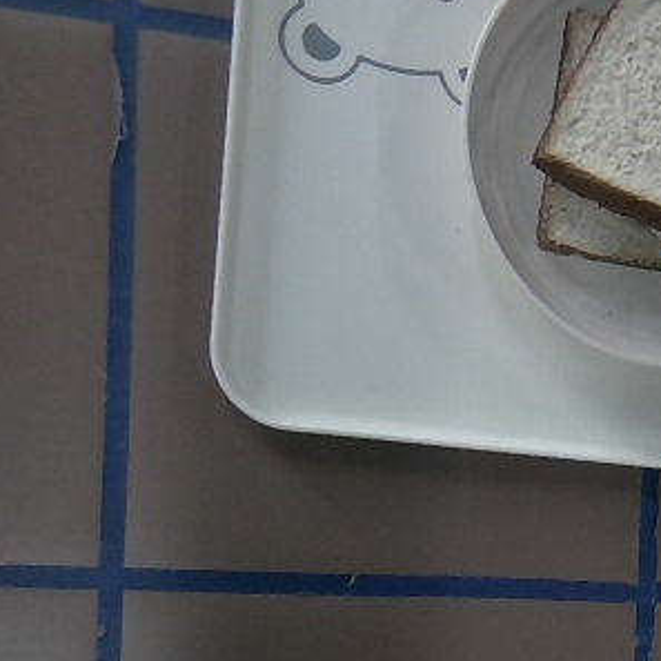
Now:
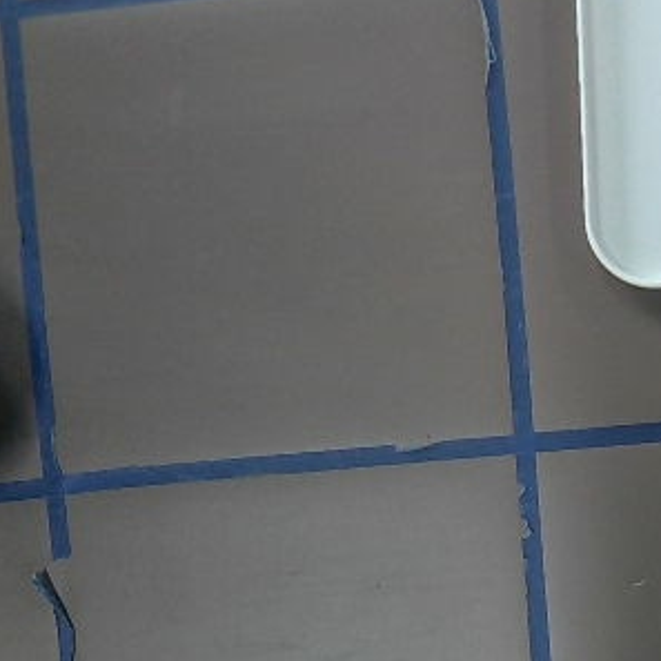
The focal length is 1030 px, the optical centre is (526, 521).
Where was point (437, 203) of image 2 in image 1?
[39, 289]
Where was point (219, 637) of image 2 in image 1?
out of view
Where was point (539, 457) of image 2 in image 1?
[127, 596]
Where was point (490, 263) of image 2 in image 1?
[97, 369]
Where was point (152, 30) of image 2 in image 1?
out of view
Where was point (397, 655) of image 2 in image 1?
out of view
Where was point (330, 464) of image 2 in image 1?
out of view
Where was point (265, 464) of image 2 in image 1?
out of view
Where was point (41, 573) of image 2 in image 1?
out of view
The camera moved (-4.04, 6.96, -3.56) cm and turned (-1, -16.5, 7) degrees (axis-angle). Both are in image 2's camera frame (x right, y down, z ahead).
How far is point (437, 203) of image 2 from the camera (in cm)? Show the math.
Match in image 1: (39, 289)
Lens distortion: small
Without the rotation = (39, 289) rotated by (1, 16.5, -7) degrees = (342, 330)
Parallax in y = 330 − 203 = 127 px
Pixels from centre = 330 − 521 = -191 px
Depth = (focal length × move down − pixels from centre × move ahead) / parallax = (1030 × 6.96 − (-191) × (-3.56)) / 127 = (7168.8 − 679.96) / 127 = 6488.84 / 127 = 51.1 cm
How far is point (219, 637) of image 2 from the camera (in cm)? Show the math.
Match in image 1: out of view, so can't triangulate
Depth ≈ 52.5 cm
